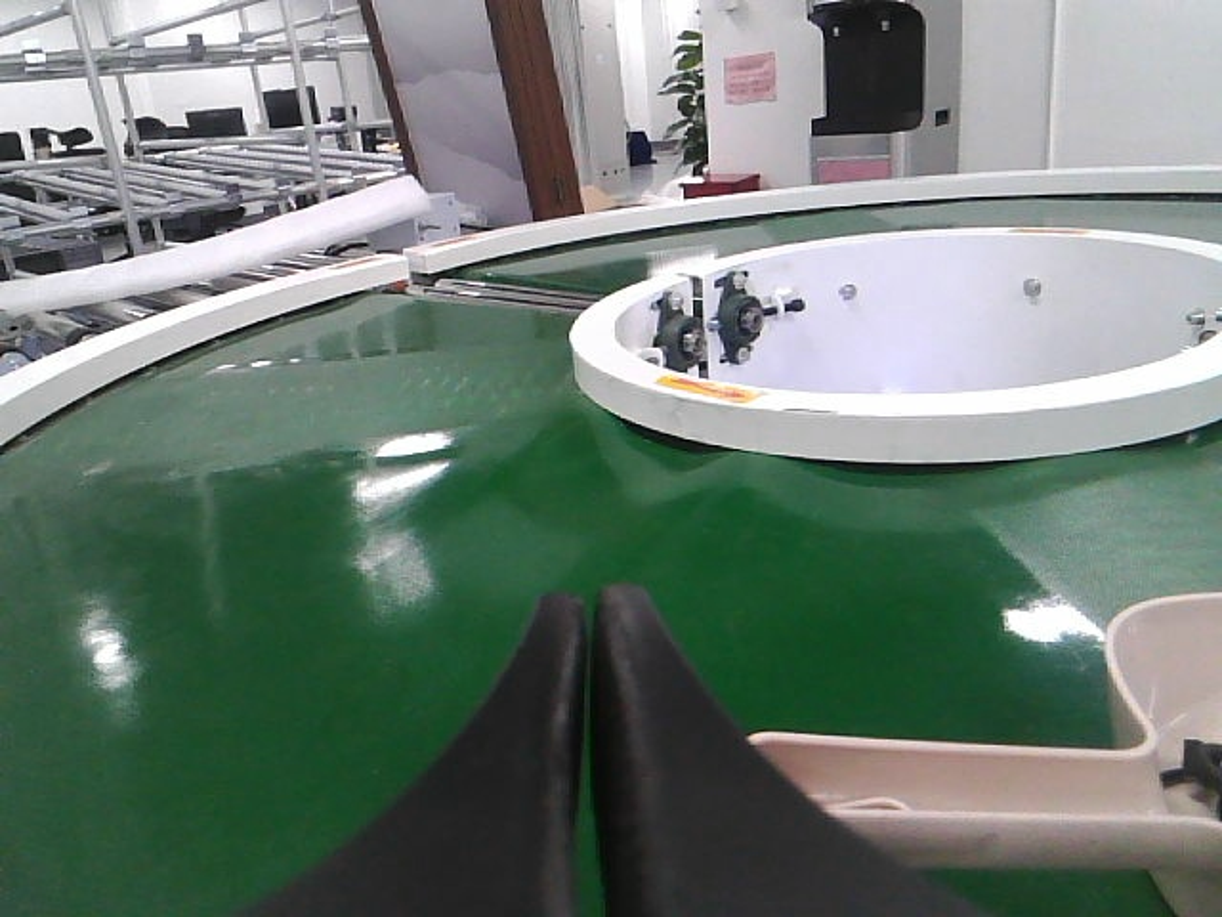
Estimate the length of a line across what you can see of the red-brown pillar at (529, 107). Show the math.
Actual size ~ 12.0 cm
Edges: (508, 112), (562, 100)
Size in pixels = sqrt((562 - 508)**2 + (112 - 100)**2) = 55 px
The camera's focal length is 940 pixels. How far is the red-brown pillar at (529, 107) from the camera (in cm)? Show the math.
Distance = focal length * actual size / size in pixels = 940 * 12.0 / 55 = 205.1 cm
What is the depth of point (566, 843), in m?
0.070
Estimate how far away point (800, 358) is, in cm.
112.6
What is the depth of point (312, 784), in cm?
37.5
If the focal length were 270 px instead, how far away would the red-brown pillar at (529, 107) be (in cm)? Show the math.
Distance = focal length * actual size / size in pixels = 270 * 12.0 / 55 = 58.9 cm
